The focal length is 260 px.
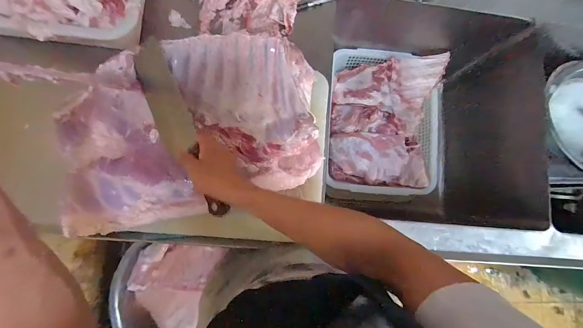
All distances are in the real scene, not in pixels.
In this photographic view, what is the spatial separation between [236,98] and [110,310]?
113.6cm

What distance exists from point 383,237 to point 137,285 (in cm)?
117.6

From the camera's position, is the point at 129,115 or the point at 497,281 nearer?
the point at 129,115

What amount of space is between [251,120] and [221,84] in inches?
3.41

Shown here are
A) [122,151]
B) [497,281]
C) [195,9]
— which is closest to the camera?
[122,151]

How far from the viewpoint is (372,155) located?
0.786m

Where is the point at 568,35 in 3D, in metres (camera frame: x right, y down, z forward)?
(0.738, -0.342, 0.698)

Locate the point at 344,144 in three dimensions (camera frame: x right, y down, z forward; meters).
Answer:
(0.157, -0.059, 0.781)

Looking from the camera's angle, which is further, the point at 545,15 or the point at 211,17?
the point at 545,15

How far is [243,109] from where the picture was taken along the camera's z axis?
46.1cm

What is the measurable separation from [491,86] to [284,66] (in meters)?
0.774

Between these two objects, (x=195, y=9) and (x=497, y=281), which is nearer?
(x=195, y=9)

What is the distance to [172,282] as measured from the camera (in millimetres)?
1158

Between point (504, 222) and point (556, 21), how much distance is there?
55.2 centimetres

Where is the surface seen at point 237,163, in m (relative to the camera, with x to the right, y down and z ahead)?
(-0.094, -0.001, 0.458)

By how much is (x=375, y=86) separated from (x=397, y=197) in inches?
13.97

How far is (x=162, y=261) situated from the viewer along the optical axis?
1134mm

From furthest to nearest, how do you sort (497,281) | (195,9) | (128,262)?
(497,281) > (128,262) > (195,9)

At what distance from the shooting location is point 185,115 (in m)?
0.461

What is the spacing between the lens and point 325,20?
77.1cm

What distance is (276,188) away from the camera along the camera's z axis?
0.483 meters

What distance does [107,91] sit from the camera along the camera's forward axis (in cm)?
45.4

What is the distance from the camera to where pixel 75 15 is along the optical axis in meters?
0.427
